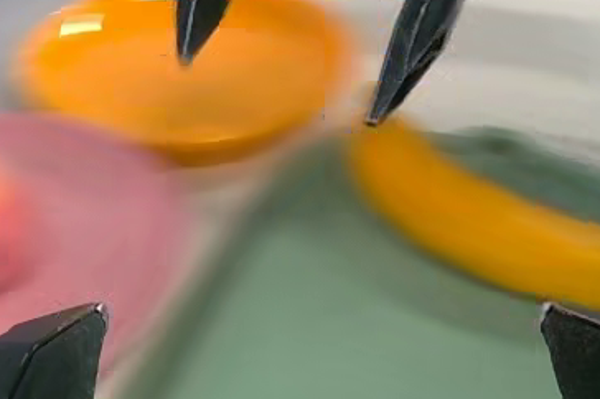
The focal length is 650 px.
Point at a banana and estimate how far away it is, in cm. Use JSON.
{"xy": [523, 246], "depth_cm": 25.8}
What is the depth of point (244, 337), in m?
0.259
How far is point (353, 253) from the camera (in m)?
0.292
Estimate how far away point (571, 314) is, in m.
0.093
